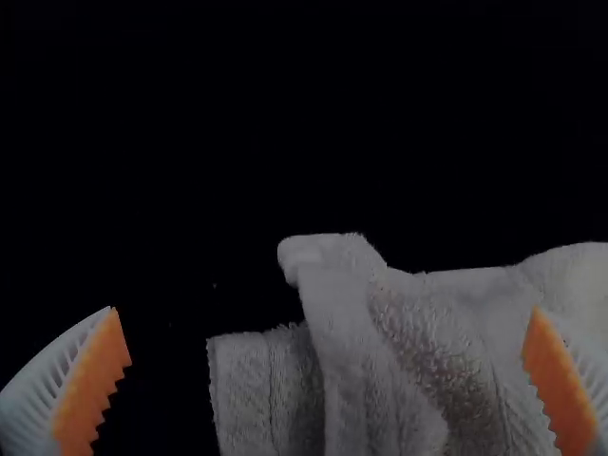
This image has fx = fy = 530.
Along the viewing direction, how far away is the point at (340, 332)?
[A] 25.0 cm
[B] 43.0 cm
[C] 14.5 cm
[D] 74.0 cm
[C]
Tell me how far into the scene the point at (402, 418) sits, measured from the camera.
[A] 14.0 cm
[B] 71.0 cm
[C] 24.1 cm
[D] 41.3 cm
[A]
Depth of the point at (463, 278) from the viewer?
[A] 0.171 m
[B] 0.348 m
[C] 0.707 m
[A]
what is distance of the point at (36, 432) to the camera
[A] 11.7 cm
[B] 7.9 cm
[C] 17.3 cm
[B]
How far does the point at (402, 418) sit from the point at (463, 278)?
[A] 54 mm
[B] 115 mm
[A]
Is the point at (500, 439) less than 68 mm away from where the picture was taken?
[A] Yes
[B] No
[B]
